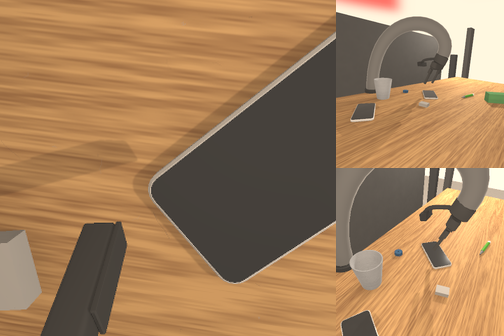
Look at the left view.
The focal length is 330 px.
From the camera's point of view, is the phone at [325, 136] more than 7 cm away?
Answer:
Yep
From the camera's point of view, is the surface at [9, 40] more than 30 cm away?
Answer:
Nope
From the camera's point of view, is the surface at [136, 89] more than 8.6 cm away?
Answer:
Yep
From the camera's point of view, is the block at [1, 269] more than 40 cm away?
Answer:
Nope
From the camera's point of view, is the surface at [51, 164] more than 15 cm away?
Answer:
Yep
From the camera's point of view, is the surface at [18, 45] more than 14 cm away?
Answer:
Yep
